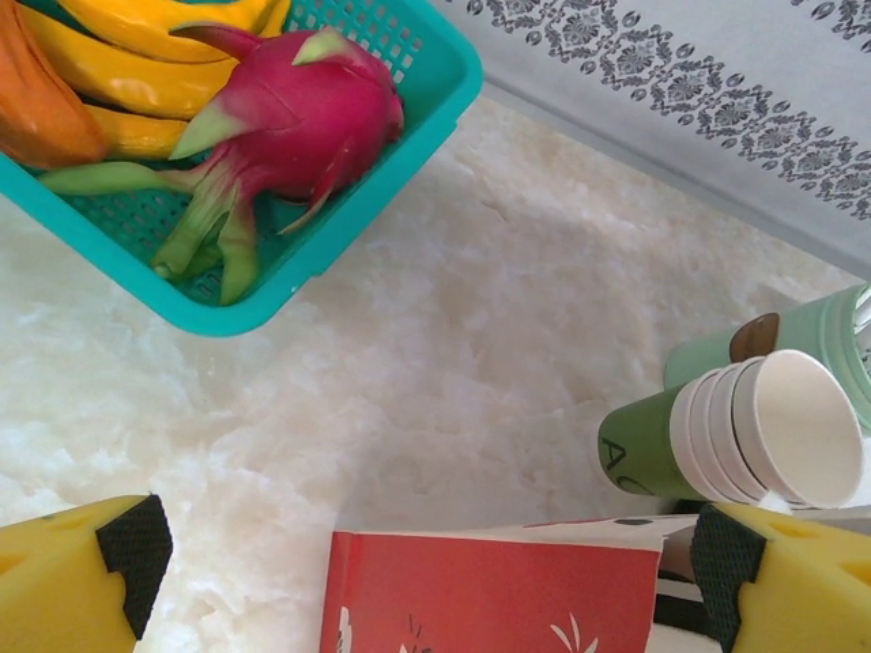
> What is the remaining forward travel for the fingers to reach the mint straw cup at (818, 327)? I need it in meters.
In the pointing direction, the distance still to close between the jaws and the mint straw cup at (818, 327) is 0.257 metres.
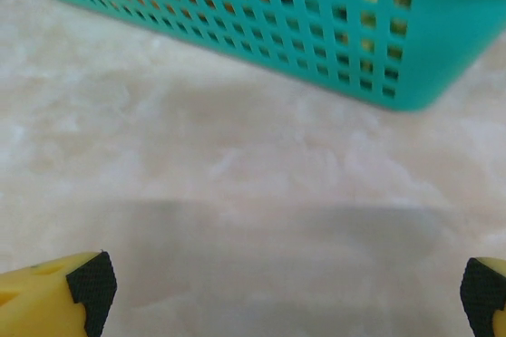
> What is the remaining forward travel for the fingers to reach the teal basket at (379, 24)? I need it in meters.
In the pointing direction, the distance still to close between the jaws and the teal basket is 0.057 metres.
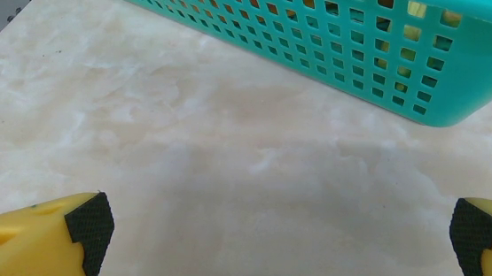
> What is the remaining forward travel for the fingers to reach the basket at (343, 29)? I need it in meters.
In the pointing direction, the distance still to close between the jaws and the basket is 0.071 metres.
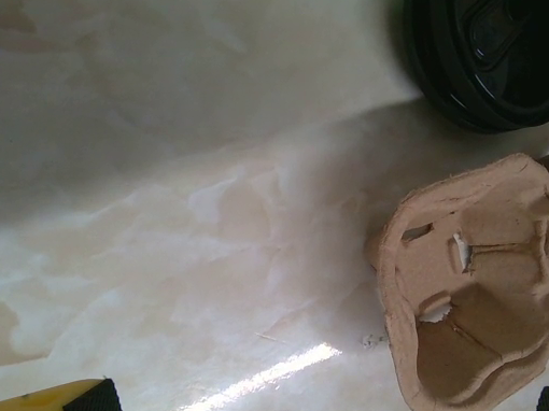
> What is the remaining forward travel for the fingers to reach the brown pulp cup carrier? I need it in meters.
In the pointing direction, the distance still to close between the jaws and the brown pulp cup carrier is 0.128 metres.
